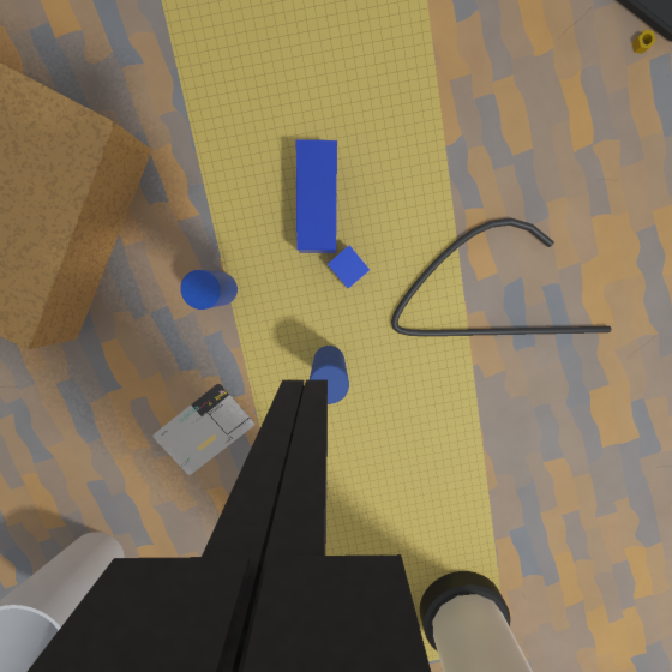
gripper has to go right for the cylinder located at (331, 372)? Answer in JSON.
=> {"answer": true}
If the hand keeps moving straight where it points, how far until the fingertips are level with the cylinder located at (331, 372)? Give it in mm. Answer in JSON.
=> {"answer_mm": 102}
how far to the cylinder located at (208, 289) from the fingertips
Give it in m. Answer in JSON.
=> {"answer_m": 0.161}
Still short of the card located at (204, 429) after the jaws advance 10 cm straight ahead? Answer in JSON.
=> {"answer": true}
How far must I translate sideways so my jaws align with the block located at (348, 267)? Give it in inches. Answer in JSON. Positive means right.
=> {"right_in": 1.0}
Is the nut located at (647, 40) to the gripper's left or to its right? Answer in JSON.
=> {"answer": "right"}
